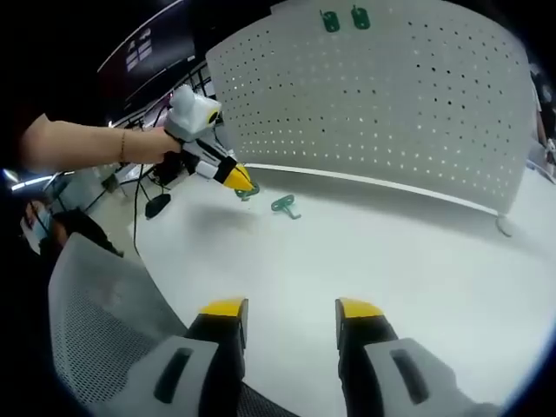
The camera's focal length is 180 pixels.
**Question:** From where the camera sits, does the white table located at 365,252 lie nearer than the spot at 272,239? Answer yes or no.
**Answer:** Yes

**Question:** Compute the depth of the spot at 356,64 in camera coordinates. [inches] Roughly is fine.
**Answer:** 8 in

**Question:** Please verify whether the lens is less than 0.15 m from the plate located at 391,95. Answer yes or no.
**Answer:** No

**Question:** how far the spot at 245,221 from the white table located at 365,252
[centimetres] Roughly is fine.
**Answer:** 20 cm

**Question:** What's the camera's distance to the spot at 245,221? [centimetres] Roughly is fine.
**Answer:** 32 cm

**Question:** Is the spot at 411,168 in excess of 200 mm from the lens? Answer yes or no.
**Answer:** Yes

